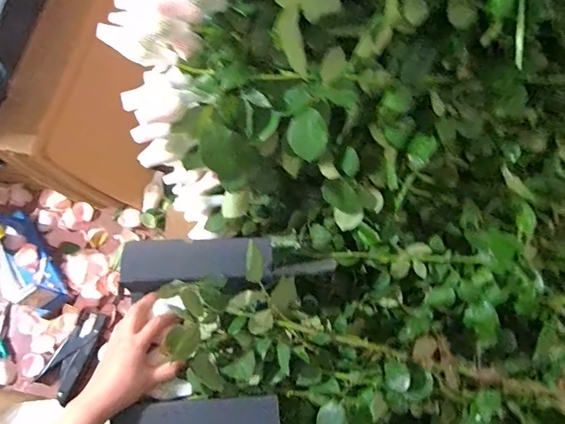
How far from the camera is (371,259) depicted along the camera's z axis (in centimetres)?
66.3

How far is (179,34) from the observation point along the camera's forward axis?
454 mm

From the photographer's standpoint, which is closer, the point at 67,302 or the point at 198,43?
the point at 198,43

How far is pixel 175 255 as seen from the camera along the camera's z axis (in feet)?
1.912

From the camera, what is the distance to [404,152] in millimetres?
530

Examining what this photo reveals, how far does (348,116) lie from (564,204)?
48.0cm

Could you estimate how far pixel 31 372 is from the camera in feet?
2.212

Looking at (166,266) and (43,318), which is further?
(43,318)

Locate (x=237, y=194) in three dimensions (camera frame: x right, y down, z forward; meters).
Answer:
(-0.067, -0.025, 0.593)

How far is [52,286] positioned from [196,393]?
34.8 cm

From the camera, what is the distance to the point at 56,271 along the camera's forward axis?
27.91 inches

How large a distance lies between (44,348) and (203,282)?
355mm

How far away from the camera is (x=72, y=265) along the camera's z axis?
2.377 feet

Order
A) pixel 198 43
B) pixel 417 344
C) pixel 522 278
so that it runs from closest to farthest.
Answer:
pixel 198 43
pixel 417 344
pixel 522 278

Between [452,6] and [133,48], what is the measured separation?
357 mm

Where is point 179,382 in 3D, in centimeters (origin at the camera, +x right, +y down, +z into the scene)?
(-13.6, 22.3, 52.8)

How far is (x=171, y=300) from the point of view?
22.04 inches

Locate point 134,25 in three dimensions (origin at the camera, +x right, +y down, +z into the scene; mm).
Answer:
(-157, -195, 424)

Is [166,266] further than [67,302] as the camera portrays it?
No

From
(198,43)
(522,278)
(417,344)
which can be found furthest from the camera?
(522,278)

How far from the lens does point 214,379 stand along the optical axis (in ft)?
1.759

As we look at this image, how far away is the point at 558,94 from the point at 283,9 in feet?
1.508

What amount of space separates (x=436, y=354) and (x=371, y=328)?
0.107 m
